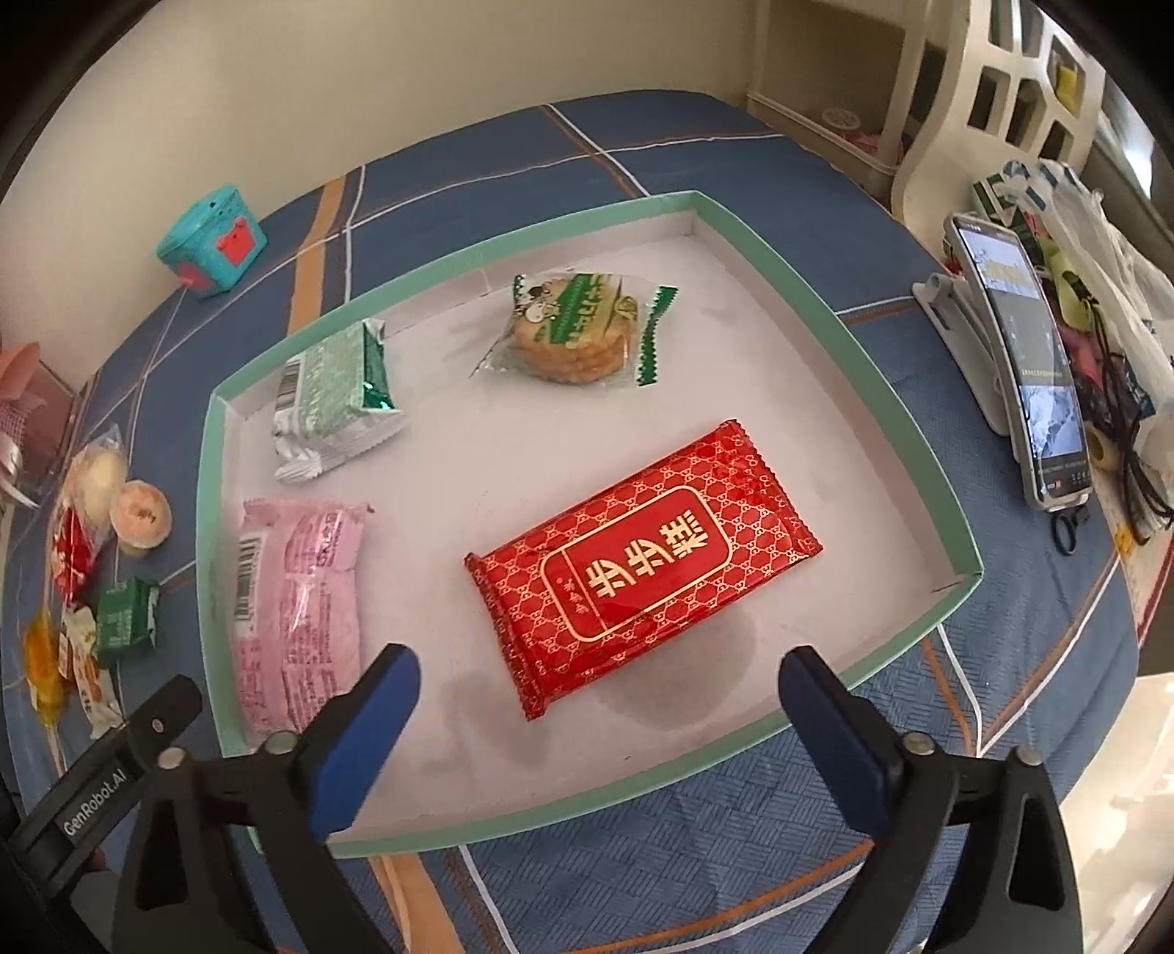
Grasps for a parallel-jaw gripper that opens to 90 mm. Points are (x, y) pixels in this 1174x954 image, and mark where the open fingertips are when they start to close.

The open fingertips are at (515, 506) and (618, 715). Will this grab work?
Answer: Yes

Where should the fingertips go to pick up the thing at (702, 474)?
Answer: [[591, 471], [701, 660]]

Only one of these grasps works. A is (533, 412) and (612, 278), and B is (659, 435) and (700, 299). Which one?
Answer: A

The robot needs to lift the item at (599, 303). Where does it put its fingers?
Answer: [[489, 330], [680, 346]]

